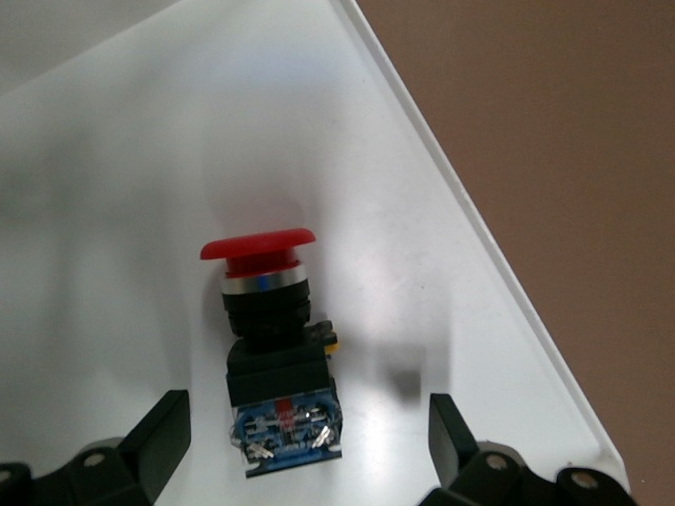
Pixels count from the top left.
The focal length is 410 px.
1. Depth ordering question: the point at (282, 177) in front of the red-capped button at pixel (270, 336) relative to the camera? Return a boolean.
False
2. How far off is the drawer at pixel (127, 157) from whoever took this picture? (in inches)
Estimated at 6.1 inches.
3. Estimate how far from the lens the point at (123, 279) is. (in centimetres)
It's roughly 15.7 centimetres from the lens.
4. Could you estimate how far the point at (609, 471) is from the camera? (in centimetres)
Maybe 17.0 centimetres.
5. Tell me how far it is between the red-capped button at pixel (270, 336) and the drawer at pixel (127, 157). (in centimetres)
About 9.0 centimetres.
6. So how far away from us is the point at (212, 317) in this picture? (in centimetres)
It's about 16.1 centimetres away.
